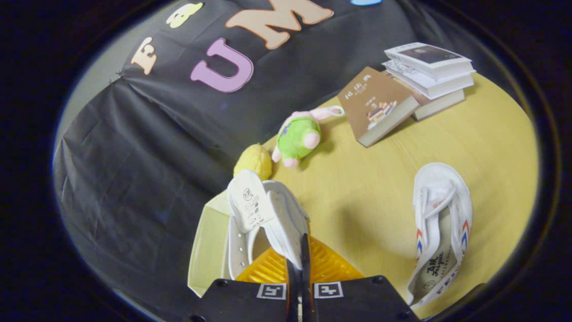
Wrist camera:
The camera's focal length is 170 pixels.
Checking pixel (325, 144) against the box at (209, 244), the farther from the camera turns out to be pixel (325, 144).
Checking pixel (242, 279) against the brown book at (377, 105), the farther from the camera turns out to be the brown book at (377, 105).
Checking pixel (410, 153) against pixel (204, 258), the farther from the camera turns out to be pixel (204, 258).
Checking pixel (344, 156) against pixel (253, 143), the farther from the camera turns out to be pixel (253, 143).
